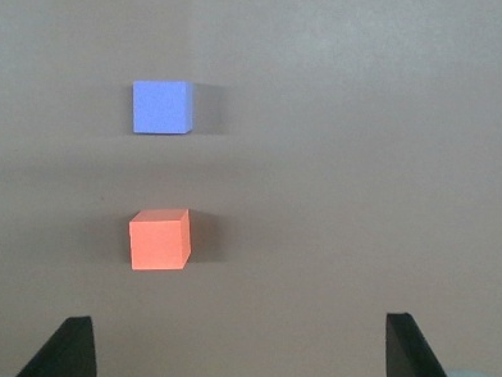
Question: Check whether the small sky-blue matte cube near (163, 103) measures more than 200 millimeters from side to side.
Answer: No.

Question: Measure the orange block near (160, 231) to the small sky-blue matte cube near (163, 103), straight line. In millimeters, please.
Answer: Approximately 152 millimeters.

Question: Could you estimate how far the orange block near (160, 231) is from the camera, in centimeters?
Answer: Approximately 58.9 centimeters.

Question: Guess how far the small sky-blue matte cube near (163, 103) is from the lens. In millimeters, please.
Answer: Approximately 568 millimeters.

